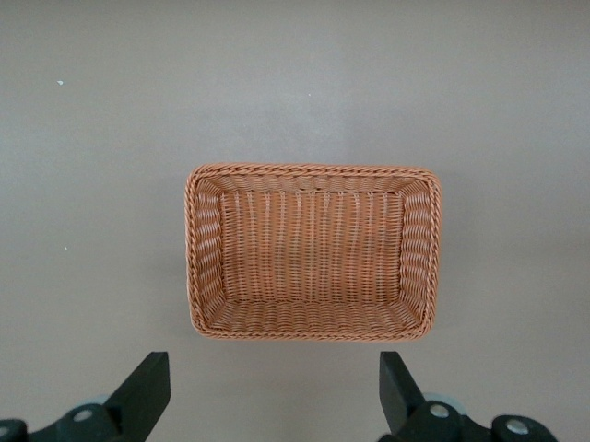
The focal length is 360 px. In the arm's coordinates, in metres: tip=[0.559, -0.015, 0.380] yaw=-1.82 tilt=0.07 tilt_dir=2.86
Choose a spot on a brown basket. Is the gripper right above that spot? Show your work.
Brown basket: pixel (313, 169)
Spot straight below the gripper: (291, 226)
Offset right in the picture ≈ 0.032 m
Offset up in the picture ≈ 0.085 m
Picture right, in the arm's axes = (cos(yaw), sin(yaw)) = (cos(-1.82), sin(-1.82)) = (-0.247, -0.969)
Picture up, in the arm's axes = (-sin(yaw), cos(yaw)) = (0.969, -0.247)
Move = offset right × picture right + offset up × picture up = 0.032 × (-0.247, -0.969) + 0.085 × (0.969, -0.247) = (0.074, -0.052) m
Goal = tip + move = (0.559, -0.015) + (0.074, -0.052) = (0.633, -0.067) m
Length of the move = √(0.074² + (-0.052)²) = 0.090 m
Lined up (within 0.02 m)? 0.090 ≥ 0.02, so no
